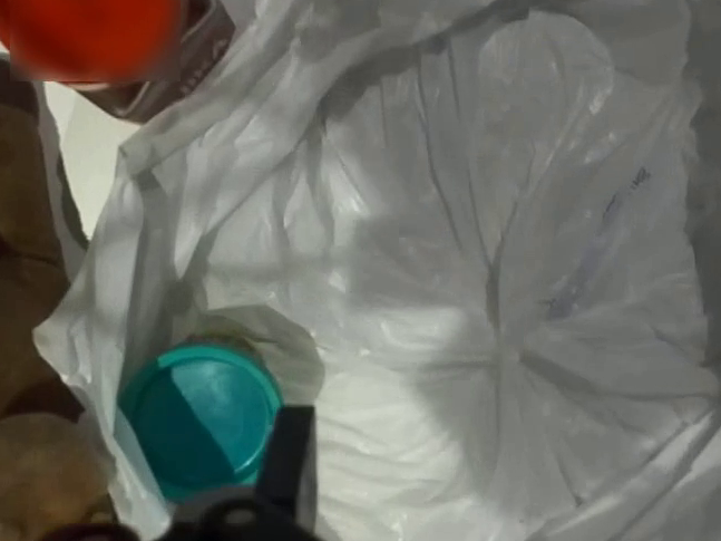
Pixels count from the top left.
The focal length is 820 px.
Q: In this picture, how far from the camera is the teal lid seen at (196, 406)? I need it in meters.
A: 0.27 meters
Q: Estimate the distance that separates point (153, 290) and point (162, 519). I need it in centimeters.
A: 9 centimeters
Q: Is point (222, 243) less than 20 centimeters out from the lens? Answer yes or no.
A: no
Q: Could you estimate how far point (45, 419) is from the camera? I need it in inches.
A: 8 inches
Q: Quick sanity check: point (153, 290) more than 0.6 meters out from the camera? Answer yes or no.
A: no
